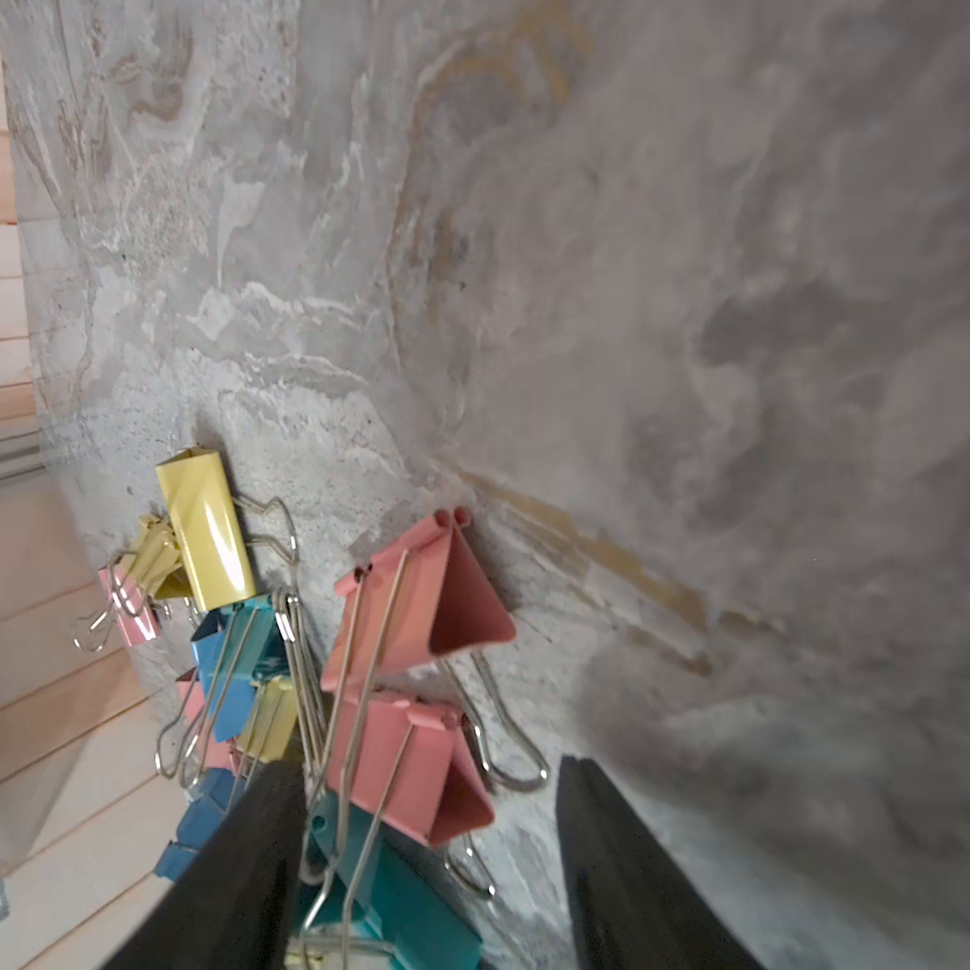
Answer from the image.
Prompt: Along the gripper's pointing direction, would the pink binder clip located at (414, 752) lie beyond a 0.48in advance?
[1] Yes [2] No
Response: [1] Yes

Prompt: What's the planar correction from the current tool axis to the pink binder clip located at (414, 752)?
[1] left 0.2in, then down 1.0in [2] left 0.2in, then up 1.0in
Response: [1] left 0.2in, then down 1.0in

